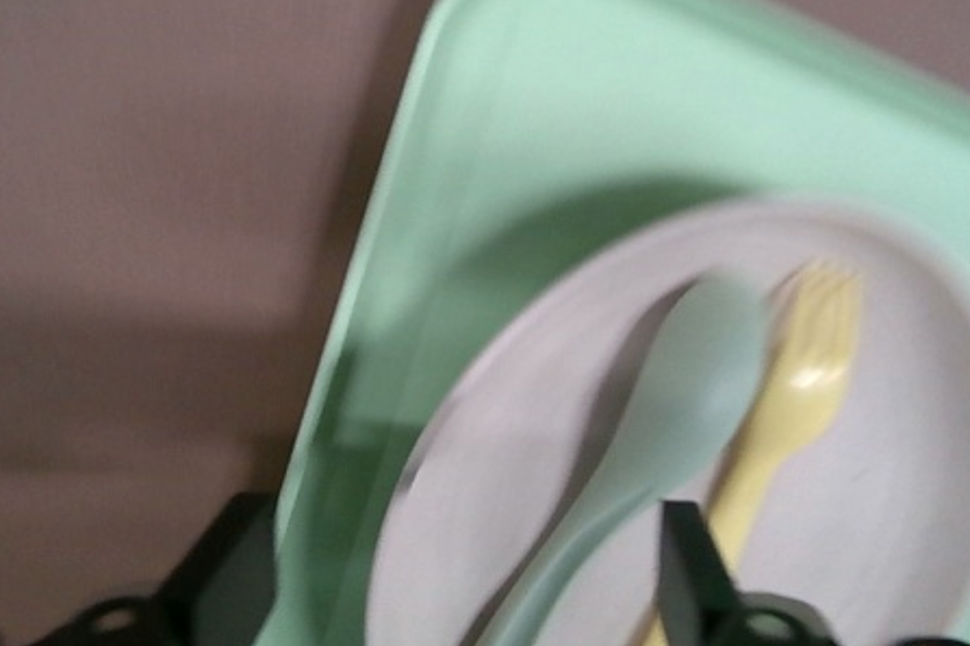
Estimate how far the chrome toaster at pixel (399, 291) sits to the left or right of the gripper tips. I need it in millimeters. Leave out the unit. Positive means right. chrome toaster not visible
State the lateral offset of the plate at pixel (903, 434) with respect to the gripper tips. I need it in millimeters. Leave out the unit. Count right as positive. +129
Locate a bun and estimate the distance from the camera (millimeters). bun not visible
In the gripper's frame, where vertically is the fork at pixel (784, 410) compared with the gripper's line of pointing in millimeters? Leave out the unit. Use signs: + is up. +11
